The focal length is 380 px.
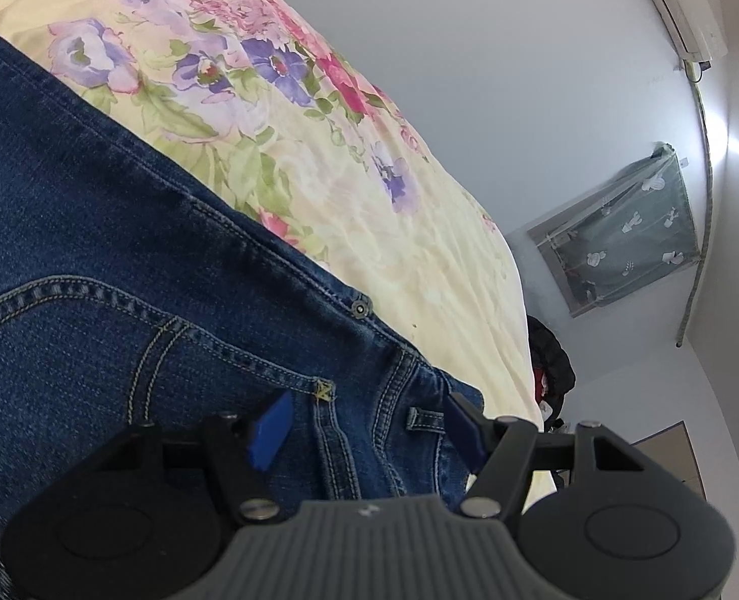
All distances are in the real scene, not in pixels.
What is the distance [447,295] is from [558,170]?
161.9 cm

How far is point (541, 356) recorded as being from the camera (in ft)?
6.190

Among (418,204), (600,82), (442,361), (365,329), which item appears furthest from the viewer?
(600,82)

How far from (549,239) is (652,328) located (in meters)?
1.192

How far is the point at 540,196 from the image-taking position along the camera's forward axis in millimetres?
1722

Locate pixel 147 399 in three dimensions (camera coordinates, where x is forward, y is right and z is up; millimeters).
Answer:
(109, -75, -33)

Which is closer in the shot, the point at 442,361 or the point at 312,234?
the point at 312,234

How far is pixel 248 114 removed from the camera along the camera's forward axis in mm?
238

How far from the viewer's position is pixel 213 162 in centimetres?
18.8

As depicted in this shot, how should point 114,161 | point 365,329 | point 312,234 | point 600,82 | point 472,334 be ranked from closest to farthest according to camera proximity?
point 114,161 → point 365,329 → point 312,234 → point 472,334 → point 600,82

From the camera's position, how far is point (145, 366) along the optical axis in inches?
4.48

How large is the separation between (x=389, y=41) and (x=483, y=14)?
42.2 cm

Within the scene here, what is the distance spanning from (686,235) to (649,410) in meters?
1.249

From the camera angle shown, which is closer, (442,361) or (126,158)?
(126,158)

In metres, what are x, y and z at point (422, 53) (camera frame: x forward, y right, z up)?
(1.348, 0.224, 1.055)

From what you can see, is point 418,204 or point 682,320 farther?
point 682,320

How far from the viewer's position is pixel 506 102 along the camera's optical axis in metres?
1.442

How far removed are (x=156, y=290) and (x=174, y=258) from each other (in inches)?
0.68

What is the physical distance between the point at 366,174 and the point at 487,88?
4.689 feet

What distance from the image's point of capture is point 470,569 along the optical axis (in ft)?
0.134

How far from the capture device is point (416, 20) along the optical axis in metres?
1.253

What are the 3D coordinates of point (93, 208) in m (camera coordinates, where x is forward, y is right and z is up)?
(0.120, -0.112, 0.038)

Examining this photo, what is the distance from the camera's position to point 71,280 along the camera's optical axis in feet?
0.338
